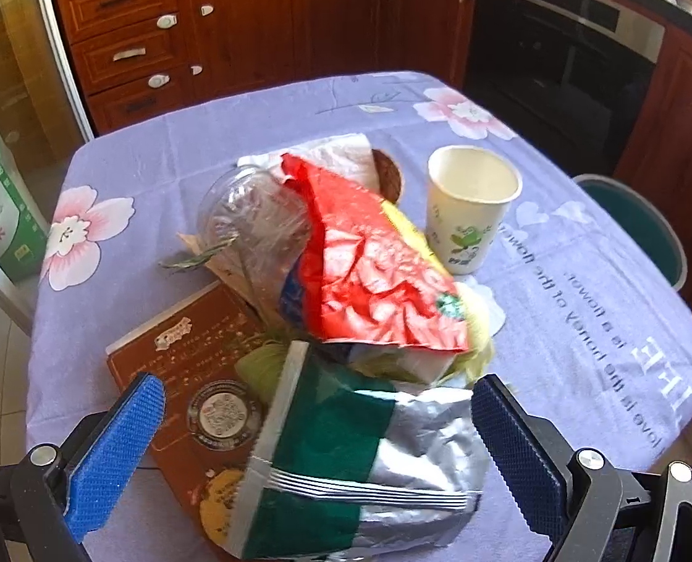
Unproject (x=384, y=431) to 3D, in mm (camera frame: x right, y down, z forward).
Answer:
(18, 68, 162)

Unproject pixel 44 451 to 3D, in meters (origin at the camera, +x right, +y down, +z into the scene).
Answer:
(-0.066, 0.039, 0.058)

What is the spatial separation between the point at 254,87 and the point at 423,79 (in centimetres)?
101.2

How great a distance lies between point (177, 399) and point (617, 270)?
39.2 cm

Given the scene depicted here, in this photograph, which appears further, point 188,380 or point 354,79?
point 354,79

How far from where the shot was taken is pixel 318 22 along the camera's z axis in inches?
47.81

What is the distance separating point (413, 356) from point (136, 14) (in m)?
1.40

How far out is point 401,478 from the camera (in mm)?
160

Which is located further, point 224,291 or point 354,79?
point 354,79

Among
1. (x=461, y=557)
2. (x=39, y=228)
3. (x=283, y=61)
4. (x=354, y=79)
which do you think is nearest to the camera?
(x=461, y=557)

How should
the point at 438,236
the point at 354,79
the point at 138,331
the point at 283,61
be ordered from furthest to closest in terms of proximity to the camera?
the point at 283,61 > the point at 354,79 > the point at 438,236 > the point at 138,331

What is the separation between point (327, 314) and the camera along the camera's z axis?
0.15m

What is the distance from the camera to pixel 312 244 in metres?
0.17

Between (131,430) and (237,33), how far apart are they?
4.747 ft

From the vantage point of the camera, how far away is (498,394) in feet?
0.32

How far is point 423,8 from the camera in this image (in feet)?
3.55

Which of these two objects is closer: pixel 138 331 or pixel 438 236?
pixel 138 331

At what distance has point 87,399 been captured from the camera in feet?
0.69

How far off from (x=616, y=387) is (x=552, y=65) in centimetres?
85.7

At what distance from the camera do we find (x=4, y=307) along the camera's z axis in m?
0.46

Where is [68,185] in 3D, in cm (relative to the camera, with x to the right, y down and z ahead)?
(-34.2, -11.8, 36.8)

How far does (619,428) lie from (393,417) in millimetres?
192

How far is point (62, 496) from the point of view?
5.3cm
